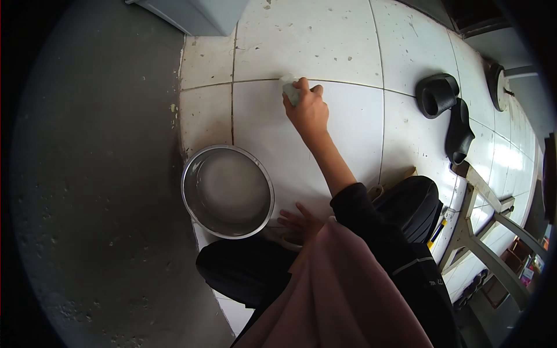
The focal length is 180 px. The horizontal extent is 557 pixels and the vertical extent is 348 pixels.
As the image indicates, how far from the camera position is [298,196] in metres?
0.473

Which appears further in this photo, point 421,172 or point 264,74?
point 421,172

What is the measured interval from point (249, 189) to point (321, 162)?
207 millimetres

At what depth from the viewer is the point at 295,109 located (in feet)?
1.073

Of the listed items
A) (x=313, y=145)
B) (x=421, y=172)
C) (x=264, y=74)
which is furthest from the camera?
(x=421, y=172)

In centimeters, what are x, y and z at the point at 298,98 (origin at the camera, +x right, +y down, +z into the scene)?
(2.9, -15.5, 32.1)

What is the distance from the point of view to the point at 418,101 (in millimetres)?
372

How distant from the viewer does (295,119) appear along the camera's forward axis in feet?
1.083

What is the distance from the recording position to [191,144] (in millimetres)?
440

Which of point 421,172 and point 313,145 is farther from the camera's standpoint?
point 421,172

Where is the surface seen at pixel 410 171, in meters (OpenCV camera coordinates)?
(0.380, -0.021, 0.436)

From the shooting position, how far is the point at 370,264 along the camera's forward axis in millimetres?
167

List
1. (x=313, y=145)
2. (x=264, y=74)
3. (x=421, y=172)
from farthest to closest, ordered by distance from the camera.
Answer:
(x=421, y=172), (x=264, y=74), (x=313, y=145)

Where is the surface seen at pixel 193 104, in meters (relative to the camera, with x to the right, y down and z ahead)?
(-0.239, -0.198, 0.405)

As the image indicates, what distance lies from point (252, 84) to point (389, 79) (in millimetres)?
369

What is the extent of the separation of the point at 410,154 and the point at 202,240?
2.319 ft

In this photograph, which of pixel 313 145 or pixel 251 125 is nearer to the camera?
pixel 313 145

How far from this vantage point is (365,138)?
424 mm

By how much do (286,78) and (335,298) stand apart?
1.350 feet

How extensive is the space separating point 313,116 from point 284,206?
0.260 meters

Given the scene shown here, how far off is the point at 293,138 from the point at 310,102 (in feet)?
0.461

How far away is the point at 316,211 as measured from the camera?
1.552 feet

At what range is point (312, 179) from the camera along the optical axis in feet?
1.505
